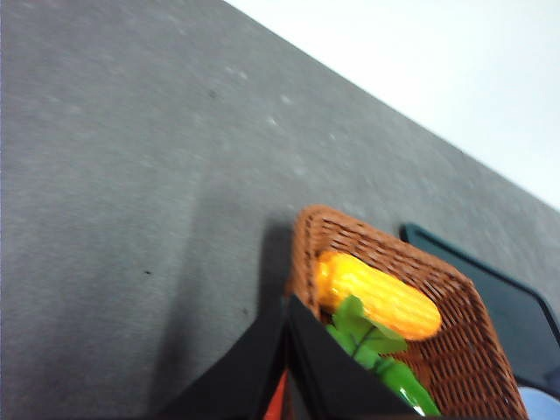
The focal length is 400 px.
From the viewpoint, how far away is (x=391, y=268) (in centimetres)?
35.2

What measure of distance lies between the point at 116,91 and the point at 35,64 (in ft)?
0.213

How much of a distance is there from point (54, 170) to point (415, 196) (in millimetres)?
459

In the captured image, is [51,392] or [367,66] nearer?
[51,392]

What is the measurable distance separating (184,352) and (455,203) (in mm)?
527

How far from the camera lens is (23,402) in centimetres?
19.0

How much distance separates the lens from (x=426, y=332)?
1.080 ft

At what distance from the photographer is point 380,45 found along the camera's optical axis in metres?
0.708

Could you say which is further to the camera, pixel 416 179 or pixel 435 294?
pixel 416 179

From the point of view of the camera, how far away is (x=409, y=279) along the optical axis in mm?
361

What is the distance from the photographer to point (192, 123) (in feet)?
1.314

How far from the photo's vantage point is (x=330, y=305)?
0.286 m

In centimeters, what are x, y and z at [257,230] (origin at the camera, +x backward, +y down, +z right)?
(-35.5, 1.9, -3.0)

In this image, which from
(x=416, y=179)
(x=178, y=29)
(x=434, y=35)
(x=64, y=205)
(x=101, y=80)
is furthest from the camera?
(x=434, y=35)

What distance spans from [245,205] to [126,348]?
0.168 m

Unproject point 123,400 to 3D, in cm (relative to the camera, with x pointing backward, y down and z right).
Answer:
(-21.5, 10.3, -9.0)

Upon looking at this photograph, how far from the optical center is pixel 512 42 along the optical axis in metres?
0.706

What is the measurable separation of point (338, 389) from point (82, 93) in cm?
35.2

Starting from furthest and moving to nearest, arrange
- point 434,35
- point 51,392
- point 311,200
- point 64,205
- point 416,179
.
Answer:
point 434,35, point 416,179, point 311,200, point 64,205, point 51,392

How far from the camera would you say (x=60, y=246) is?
0.249 m

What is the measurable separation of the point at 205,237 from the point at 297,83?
369 millimetres

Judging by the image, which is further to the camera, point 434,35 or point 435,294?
point 434,35

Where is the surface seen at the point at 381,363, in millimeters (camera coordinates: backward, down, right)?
(-281, 109, 64)
